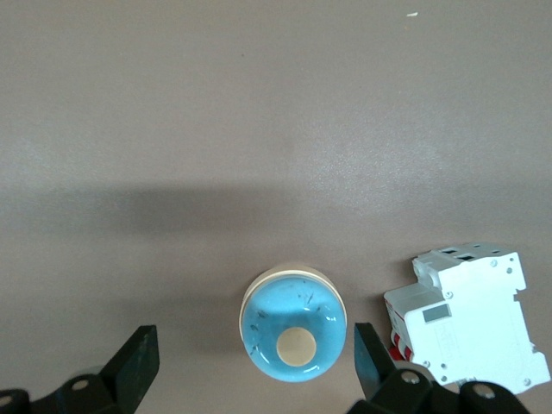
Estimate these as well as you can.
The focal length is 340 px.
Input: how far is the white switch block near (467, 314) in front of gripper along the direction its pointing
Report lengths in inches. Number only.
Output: 0.3
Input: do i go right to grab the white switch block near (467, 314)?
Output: yes
